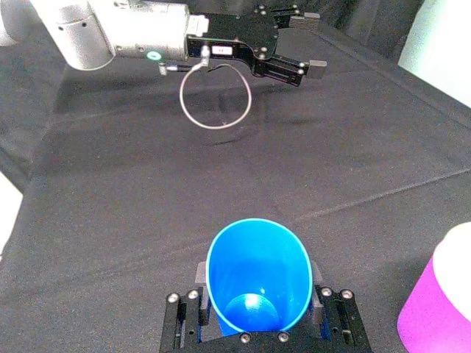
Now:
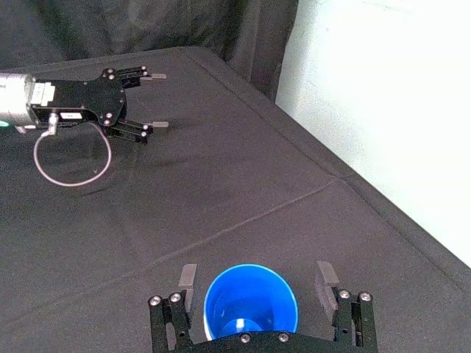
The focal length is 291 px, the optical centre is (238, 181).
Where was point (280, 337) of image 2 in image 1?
on the gripper
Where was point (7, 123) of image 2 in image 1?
[160, 56]
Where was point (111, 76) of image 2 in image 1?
[263, 12]
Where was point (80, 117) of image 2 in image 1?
[230, 52]
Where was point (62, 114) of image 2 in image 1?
[213, 48]
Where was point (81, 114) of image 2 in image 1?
[232, 48]
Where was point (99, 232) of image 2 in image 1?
[237, 181]
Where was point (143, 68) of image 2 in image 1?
[294, 7]
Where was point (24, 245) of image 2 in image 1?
[163, 185]
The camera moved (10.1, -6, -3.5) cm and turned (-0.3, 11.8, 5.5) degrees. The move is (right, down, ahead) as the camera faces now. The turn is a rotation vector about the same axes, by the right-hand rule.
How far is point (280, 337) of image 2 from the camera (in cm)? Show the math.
In image 1: it moves with the camera, so can't triangulate
Depth by eye ≈ 12.0 cm
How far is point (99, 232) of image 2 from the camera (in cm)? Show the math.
In image 1: (237, 181)
Lens distortion: small
Corrected for the turn = (237, 181) rotated by (0.3, -11.8, -5.5) degrees = (176, 182)
Parallax in x = 176 - 99 = 77 px
Pixels from centre = 176 - 238 = -62 px
Depth = (focal length × move right - pixels from centre × move ahead) / parallax = (291 × 10.1 - (-62) × (-3.5)) / 77 = (2939.1 - 217) / 77 = 2722.1 / 77 = 35.4 cm
